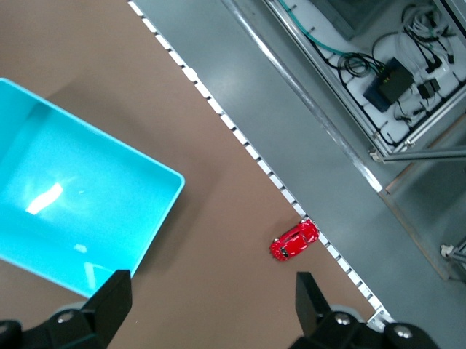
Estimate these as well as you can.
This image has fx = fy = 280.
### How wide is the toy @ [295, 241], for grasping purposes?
I'd put it at 4.8 centimetres.

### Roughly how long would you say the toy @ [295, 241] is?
Maybe 10.6 centimetres.

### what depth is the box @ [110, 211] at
Close to 53.7 centimetres.

